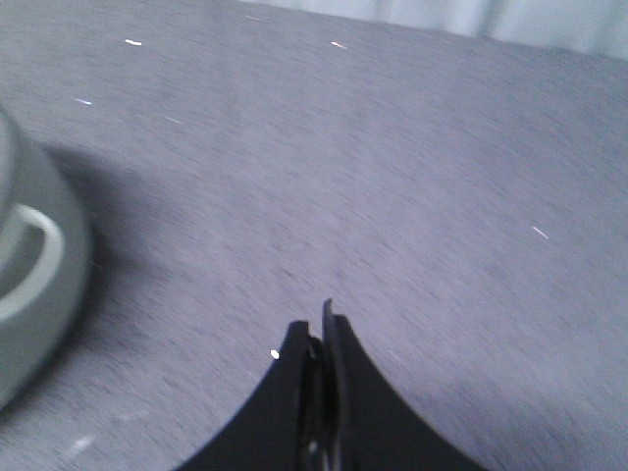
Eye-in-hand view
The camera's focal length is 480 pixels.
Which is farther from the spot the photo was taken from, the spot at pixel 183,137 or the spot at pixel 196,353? spot at pixel 183,137
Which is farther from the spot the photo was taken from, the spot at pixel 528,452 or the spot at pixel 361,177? spot at pixel 361,177
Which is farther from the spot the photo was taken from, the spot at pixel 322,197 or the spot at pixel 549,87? spot at pixel 549,87
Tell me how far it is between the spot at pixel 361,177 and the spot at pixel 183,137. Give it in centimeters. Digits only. 17
